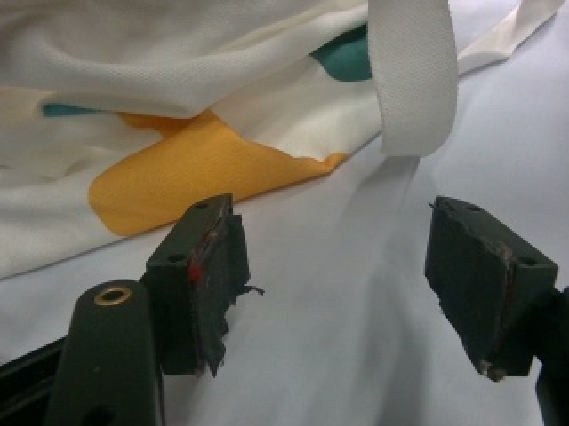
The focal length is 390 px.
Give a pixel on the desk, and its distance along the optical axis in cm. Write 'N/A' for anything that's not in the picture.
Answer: x=562, y=134, 16.7 cm
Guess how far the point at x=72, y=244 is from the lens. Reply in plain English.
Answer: 14.4 cm from the camera.
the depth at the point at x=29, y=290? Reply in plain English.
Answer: Around 14.4 cm.
